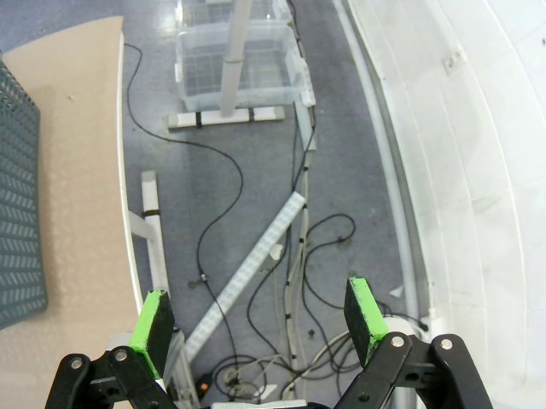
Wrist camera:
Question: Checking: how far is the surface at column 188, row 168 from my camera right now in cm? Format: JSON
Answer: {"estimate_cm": 122.5}

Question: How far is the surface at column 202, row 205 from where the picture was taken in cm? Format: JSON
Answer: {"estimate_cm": 121.1}

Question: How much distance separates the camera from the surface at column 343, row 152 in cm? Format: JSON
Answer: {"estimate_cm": 135.6}

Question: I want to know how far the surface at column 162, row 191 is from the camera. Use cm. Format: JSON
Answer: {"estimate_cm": 119.3}

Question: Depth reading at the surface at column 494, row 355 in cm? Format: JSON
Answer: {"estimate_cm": 85.1}

